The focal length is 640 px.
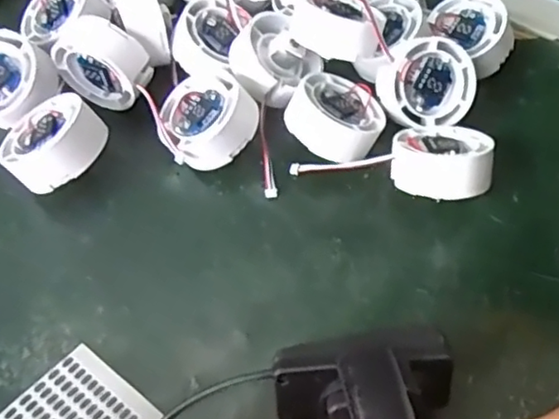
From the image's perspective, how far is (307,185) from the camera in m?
0.373

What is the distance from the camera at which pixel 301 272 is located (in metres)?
0.338

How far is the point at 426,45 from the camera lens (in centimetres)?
36.3

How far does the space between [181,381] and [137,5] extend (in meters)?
0.219

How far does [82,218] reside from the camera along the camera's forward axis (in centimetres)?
36.6

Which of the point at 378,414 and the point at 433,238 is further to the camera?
the point at 433,238

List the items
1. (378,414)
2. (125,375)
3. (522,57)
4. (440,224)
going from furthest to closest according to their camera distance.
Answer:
(522,57), (440,224), (125,375), (378,414)

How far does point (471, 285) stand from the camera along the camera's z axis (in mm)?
323

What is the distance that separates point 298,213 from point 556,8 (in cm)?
24.9

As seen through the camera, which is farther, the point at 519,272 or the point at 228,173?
the point at 228,173

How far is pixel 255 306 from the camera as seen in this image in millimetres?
327

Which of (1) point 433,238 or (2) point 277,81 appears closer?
(1) point 433,238

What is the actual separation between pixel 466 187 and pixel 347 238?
7.1 cm

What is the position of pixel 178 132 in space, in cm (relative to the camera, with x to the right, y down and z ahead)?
(-5.7, -4.4, 36.2)

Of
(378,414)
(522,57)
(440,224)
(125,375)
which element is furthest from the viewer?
(522,57)

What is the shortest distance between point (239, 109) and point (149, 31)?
7.9 cm

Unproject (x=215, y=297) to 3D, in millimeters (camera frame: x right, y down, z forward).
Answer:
(-33, 45, 332)

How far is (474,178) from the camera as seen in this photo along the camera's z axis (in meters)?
0.328

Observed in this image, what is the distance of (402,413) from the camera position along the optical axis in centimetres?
21.9

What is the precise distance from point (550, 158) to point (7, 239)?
0.319 metres

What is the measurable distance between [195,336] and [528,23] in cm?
31.2

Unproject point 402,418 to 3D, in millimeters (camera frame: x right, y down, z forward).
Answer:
(42, 72, 218)

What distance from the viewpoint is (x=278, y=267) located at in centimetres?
34.1
